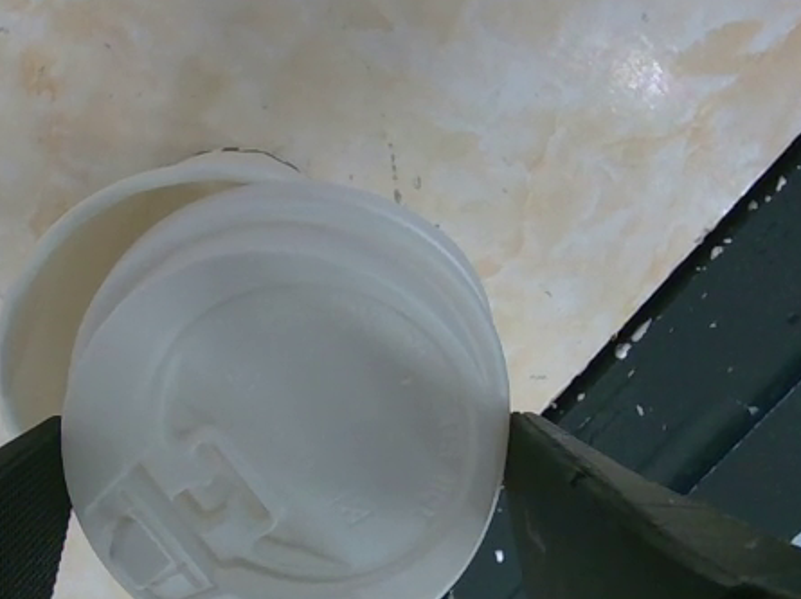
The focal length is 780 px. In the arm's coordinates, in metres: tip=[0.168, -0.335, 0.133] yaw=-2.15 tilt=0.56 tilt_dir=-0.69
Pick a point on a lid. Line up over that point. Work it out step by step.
Lid: pixel (290, 387)
Where the gripper would land: (289, 433)
Gap right in the image ≈ -0.002 m
Gap up in the image ≈ 0.017 m
Image right, in the arm's axes = (cos(yaw), sin(yaw)) = (cos(-2.15), sin(-2.15)) = (-0.547, -0.837)
Image up, in the arm's axes = (-sin(yaw), cos(yaw)) = (0.837, -0.547)
Move = gap right × image right + gap up × image up = -0.002 × (-0.547, -0.837) + 0.017 × (0.837, -0.547) = (0.015, -0.008) m
Goal = tip + move = (0.168, -0.335) + (0.015, -0.008) = (0.183, -0.343) m
Distance to move = √(0.015² + (-0.008)²) = 0.017 m
Lined up to begin with (within 0.02 m)? 0.017 < 0.02, so yes
